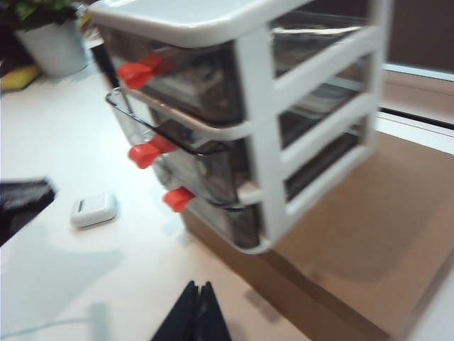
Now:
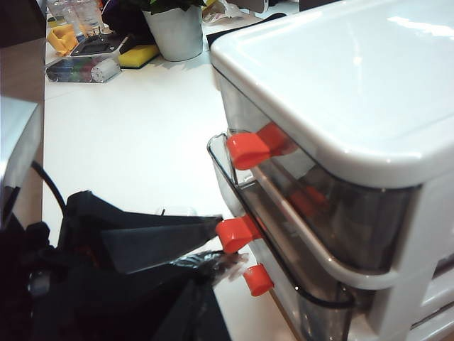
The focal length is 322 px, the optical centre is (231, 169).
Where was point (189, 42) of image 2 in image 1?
[72, 56]
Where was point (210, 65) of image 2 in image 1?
[99, 74]
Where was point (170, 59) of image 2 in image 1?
[55, 75]
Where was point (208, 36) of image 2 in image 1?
[91, 49]
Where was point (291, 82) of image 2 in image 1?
[154, 10]
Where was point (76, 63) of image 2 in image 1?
out of view
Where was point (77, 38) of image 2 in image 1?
out of view
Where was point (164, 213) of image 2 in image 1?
[83, 205]
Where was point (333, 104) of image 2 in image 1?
[182, 12]
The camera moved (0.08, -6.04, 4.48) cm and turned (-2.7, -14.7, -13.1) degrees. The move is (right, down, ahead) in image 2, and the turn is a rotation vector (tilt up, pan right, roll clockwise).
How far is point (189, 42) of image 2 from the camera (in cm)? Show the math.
In image 1: (72, 56)
Lens distortion: small
Without the rotation = (72, 56) rotated by (2.7, 14.7, 13.1) degrees = (191, 26)
Disparity in y = 26 − 42 = -16 px
Pixels from centre = 26 − 169 = -143 px
Depth = (focal length × move down − pixels from centre × move ahead) ÷ disparity = (322 × (-6.04) − (-143) × 4.48) ÷ (-16) = (-1944.88 − (-640.64)) ÷ (-16) = -1304.24 ÷ (-16) = 81.5 cm
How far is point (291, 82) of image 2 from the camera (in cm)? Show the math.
In image 1: (154, 10)
Lens distortion: small
Without the rotation = (154, 10) rotated by (2.7, 14.7, 13.1) degrees = (276, -11)
Disparity in y = -11 − 82 = -93 px
Pixels from centre = -11 − 169 = -180 px
Depth = (focal length × move down − pixels from centre × move ahead) ÷ disparity = (322 × (-6.04) − (-180) × 4.48) ÷ (-93) = (-1944.88 − (-806.4)) ÷ (-93) = -1138.48 ÷ (-93) = 12.2 cm
